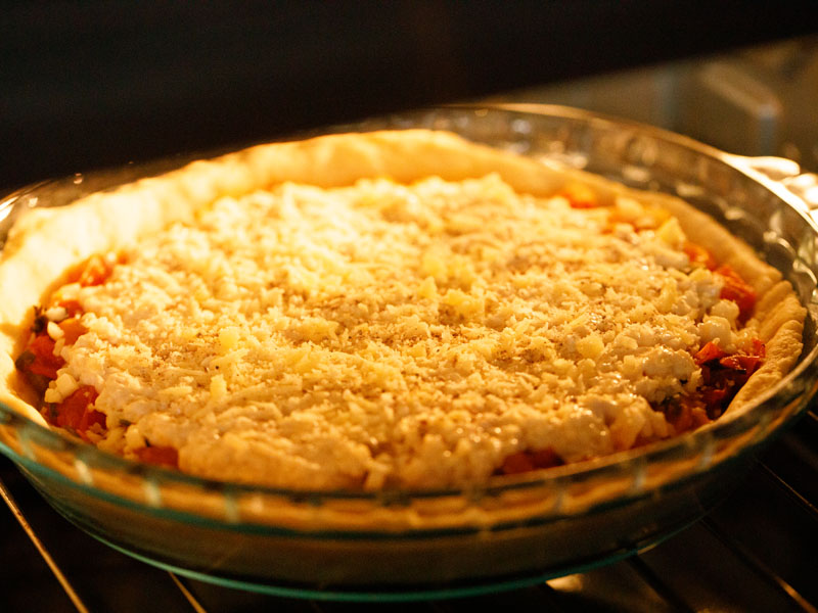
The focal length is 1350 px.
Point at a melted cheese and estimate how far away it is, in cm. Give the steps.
Position in the image: (394, 334)
Edge pixels: (61, 355), (736, 314)
Size in the image = √((736 − 61)² + (355 − 314)²) = 676 px
Actual size ≈ 20.0 cm
Depth = focal length × actual size ÷ size in the image = 1350 × 20.0 ÷ 676 = 39.9 cm
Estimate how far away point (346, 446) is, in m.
0.350
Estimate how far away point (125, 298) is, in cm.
42.1
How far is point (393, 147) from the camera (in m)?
0.503
